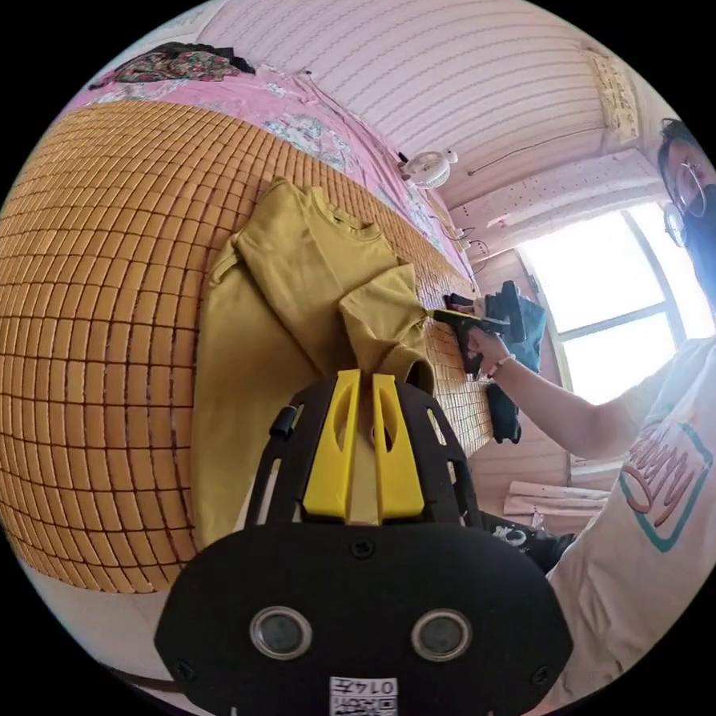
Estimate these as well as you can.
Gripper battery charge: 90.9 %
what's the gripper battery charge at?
The gripper battery charge is 90.9 %.
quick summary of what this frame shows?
A fisheye view of a gripper with yellow fingers at a mustard-colored long-sleeve top laid on a tan tiled mat, with a person in a light shirt on the right near a bright window.
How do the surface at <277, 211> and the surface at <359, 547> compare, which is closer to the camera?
surface at <359, 547>
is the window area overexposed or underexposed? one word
Overexposed
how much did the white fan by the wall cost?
Can't tell the fan's price from a photo.
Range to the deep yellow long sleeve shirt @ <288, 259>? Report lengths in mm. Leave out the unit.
322
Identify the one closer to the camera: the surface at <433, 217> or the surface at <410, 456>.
surface at <410, 456>
